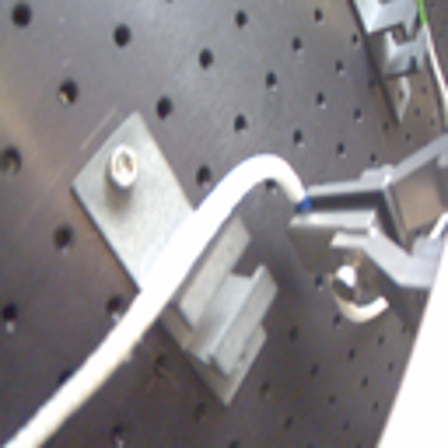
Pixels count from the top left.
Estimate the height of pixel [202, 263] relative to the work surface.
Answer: 2.6 centimetres.
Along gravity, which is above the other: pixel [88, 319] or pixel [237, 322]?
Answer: Pixel [237, 322].
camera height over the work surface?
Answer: 11.4 centimetres.
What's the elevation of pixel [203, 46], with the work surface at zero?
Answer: 0.0 centimetres.
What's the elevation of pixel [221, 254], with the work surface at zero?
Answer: 2.8 centimetres.
